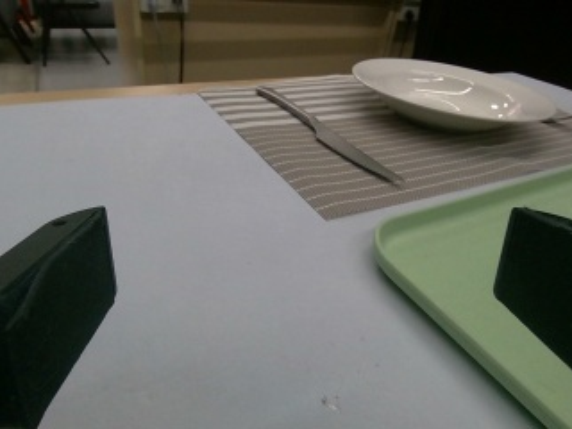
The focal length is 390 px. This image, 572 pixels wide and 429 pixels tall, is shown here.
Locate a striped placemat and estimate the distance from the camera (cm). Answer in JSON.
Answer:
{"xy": [420, 152], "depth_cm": 36.5}

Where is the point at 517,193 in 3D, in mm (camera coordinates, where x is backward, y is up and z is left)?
(-305, 16, -176)

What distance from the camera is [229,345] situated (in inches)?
6.59

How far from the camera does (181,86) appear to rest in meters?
0.52

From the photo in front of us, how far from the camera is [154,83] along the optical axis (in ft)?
4.93

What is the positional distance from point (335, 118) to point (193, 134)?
15.5 centimetres

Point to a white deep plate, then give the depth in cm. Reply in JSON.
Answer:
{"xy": [451, 92], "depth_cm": 49.9}

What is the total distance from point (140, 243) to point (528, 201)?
283 mm

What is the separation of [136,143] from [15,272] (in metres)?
0.28

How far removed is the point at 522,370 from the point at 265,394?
11.3 cm

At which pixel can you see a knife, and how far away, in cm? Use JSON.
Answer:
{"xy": [328, 136], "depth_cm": 36.8}

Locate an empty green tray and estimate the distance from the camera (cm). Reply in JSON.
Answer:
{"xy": [460, 261], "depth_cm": 23.3}

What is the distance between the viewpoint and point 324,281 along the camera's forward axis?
20.8cm

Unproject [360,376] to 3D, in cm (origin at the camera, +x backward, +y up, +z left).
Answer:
(-16.3, -6.7, -3.1)

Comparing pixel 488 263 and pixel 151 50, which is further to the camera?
pixel 151 50

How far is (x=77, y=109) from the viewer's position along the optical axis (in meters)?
0.36

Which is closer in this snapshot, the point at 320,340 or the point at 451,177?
the point at 320,340

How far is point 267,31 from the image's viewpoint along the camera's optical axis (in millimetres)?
1626

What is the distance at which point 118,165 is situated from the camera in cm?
28.3

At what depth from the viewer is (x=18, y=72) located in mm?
2542

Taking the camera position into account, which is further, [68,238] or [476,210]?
[476,210]
